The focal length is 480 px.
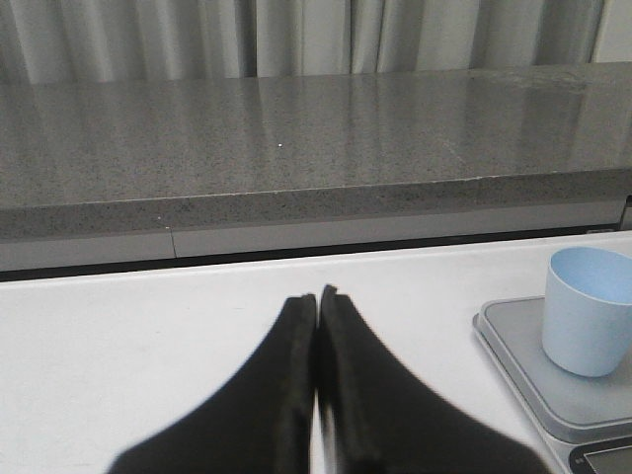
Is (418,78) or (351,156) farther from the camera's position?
(418,78)

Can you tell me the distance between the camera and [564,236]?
0.66 meters

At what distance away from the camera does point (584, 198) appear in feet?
2.05

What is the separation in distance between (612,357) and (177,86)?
3.010 ft

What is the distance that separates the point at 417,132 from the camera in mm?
742

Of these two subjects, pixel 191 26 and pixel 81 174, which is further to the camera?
pixel 191 26

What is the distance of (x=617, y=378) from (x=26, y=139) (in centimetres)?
79.6

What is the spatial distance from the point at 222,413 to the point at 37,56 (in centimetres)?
115.8

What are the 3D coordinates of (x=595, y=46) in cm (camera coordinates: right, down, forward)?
(66.6, -40.1, 116.5)

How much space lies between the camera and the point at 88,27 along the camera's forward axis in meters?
1.01

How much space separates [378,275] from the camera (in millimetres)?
576

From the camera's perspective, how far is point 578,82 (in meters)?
1.01

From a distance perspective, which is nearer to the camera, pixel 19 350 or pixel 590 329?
pixel 590 329

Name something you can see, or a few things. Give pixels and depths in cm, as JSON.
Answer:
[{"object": "scale", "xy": [519, 355], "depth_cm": 40.7}]

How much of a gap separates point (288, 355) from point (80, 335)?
475 mm

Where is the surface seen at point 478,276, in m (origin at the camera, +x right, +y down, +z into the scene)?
(0.189, 0.073, 0.570)

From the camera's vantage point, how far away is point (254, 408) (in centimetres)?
7.1

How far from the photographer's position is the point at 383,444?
6.2 cm
